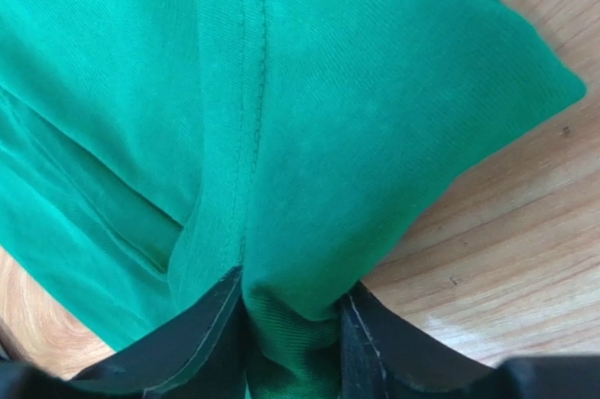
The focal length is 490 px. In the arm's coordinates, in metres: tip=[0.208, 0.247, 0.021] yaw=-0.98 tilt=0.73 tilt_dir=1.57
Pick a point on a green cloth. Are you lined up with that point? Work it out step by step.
Green cloth: at (331, 89)
Spot straight below the gripper: (304, 274)
Error right in the picture ≈ 0.012 m
Error up in the picture ≈ 0.058 m
Picture right, in the arm's axes = (cos(yaw), sin(yaw)) = (cos(-0.98), sin(-0.98)) = (0.557, -0.830)
Picture up, in the arm's axes = (-sin(yaw), cos(yaw)) = (0.830, 0.557)
Move = error right · picture right + error up · picture up = 0.012 · (0.557, -0.830) + 0.058 · (0.830, 0.557) = (0.055, 0.022) m
Target = tip + move = (0.208, 0.247) + (0.055, 0.022) = (0.263, 0.269) m
Length of the move = √(0.055² + 0.022²) = 0.059 m
Lined up (within 0.02 m)? 0.059 ≥ 0.02, so no
